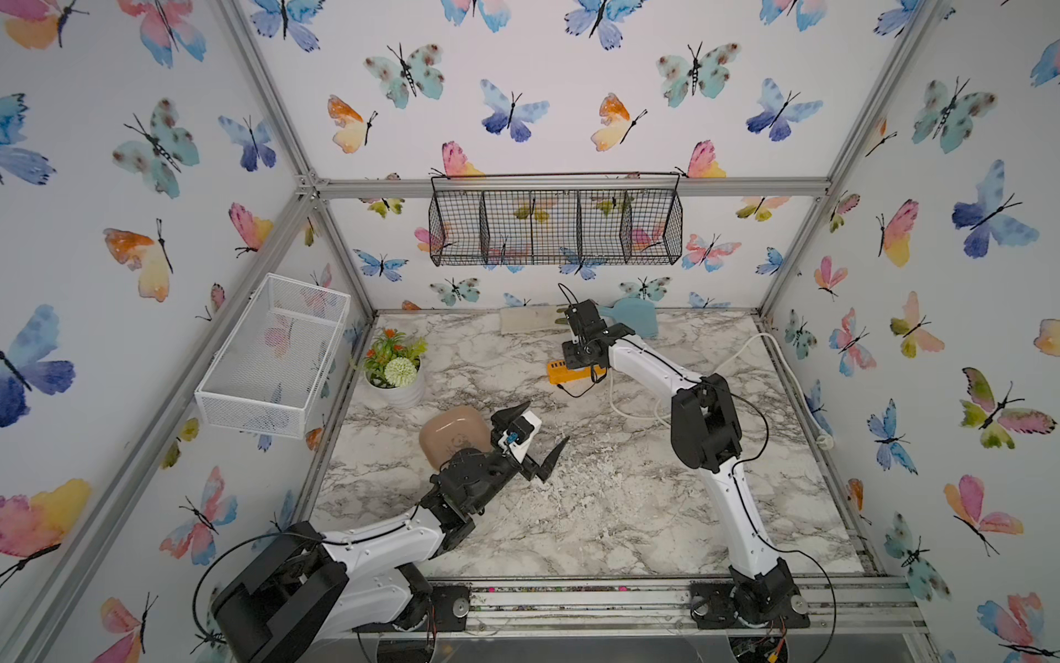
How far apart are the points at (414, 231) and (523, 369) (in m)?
0.451
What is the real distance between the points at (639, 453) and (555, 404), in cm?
23.1
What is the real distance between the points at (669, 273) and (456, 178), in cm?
61.9
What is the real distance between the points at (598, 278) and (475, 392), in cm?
47.1
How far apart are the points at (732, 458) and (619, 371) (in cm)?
23.7
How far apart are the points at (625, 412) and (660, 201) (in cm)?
49.9
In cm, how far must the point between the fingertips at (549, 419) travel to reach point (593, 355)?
14.3
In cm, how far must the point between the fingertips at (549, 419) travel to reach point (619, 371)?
15.8
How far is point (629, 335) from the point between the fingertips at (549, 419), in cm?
21.5
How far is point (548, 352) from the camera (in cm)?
113.7
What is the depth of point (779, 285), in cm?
116.8
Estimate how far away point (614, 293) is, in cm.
122.4
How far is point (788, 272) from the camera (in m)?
1.127
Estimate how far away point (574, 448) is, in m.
0.957
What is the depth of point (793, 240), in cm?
107.7
